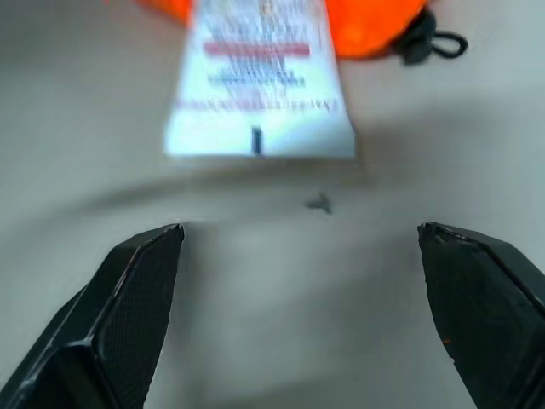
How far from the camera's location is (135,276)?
0.226 ft

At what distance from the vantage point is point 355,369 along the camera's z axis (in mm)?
91

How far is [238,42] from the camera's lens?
122 millimetres

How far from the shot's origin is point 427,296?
3.76 inches

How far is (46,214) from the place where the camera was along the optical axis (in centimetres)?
10.7

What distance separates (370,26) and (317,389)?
125mm

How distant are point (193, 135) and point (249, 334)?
0.211ft

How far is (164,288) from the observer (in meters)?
0.083

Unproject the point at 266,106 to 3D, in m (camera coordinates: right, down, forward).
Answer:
(-0.001, -0.034, 0.113)

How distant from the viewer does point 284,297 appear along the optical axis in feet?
0.330

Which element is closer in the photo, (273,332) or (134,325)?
(134,325)

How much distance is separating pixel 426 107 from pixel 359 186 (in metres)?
0.043

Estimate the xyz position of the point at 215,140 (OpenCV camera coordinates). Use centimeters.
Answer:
(-1.7, -2.1, 10.9)

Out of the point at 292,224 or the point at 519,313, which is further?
the point at 292,224

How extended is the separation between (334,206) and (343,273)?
0.022m

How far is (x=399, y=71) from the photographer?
0.129m

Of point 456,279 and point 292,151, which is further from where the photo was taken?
point 292,151
